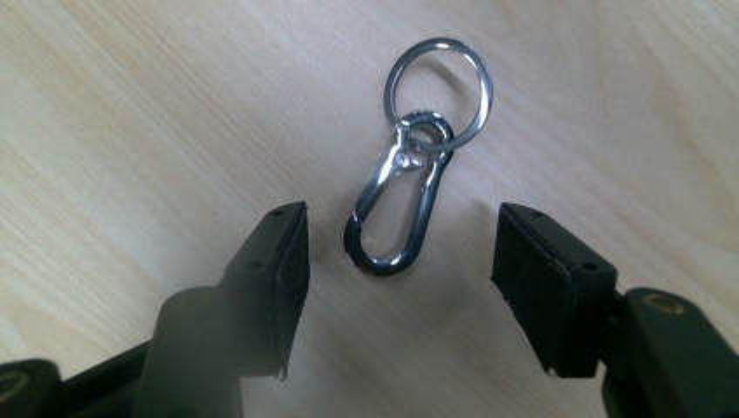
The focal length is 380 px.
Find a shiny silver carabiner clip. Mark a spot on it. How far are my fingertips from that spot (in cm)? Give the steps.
Where the fingertips would meet: at (398, 230), depth ≈ 11.2 cm
Shiny silver carabiner clip: at (398, 161), depth ≈ 11.2 cm
Forward = object depth - fingertip depth = 11.2 - 11.2 = 0.0 cm
Right of the fingertips ≈ 0.0 cm
Down from the fingertips ≈ -2.1 cm
Distance = sqrt(forward^2 + right^2 + down^2) = sqrt(0.0^2 + 0.0^2 + (-2.1)^2) = 2.1 cm
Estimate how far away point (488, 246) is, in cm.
11.5
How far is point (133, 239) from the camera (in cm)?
11.5
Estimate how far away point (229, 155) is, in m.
0.113
